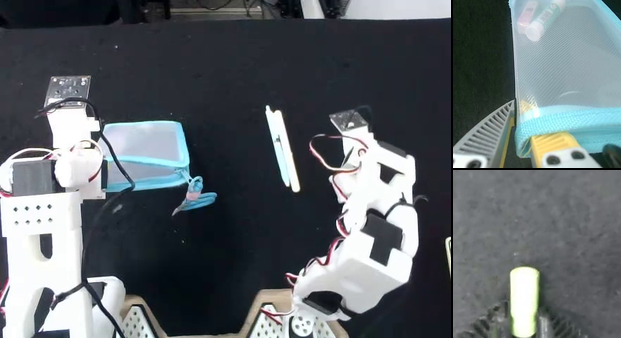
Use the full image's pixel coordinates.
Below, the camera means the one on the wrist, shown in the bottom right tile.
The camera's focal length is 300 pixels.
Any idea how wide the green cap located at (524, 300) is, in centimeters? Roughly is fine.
1

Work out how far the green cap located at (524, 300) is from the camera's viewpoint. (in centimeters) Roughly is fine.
11

